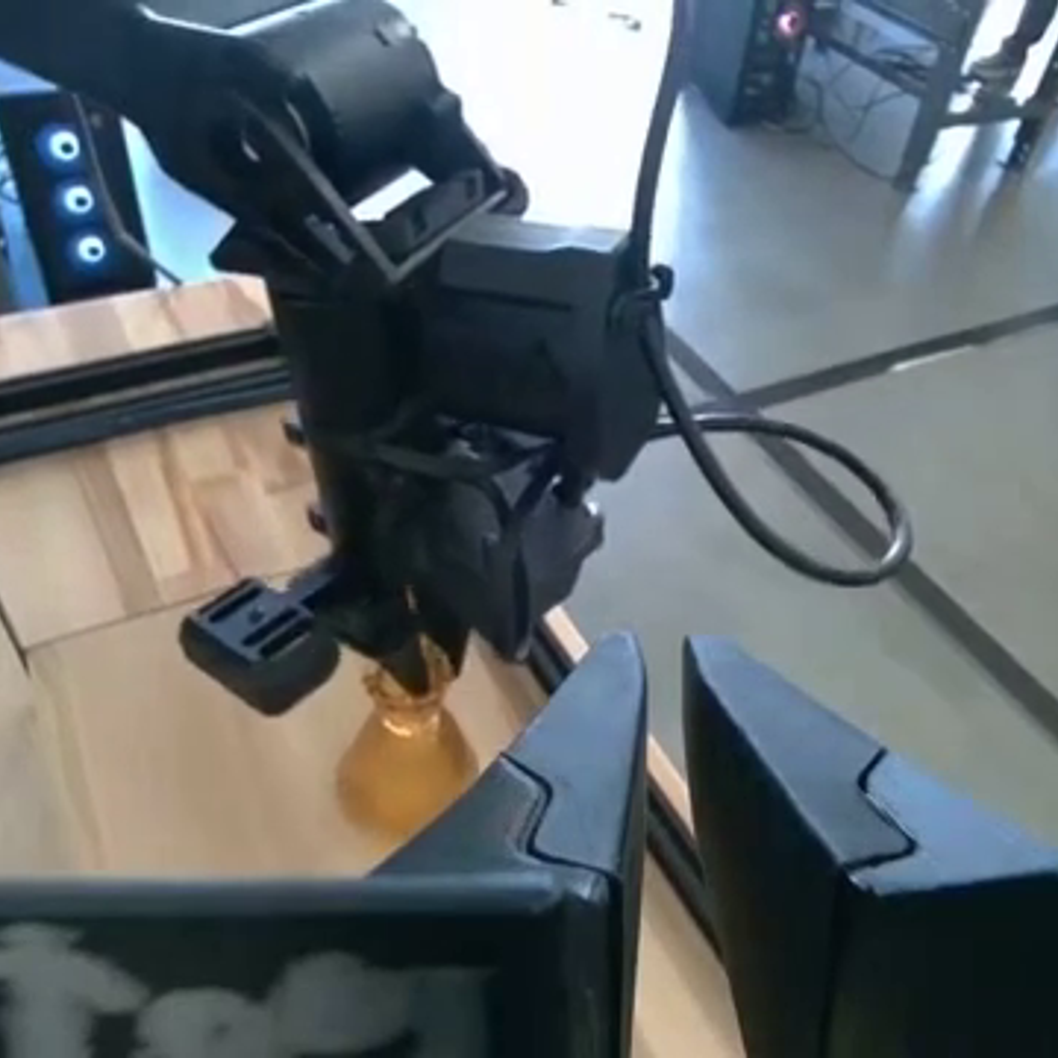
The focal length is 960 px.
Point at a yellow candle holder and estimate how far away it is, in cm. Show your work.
Pixel: (409, 765)
Edges: (343, 759), (459, 728)
Size in the image = √((459 − 343)² + (759 − 728)²) = 120 px
Actual size ≈ 6.0 cm
Distance = focal length × actual size / size in the image = 960 × 6.0 / 120 = 48.0 cm
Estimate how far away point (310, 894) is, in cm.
3.5
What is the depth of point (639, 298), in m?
0.29
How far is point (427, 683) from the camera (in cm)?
42.5
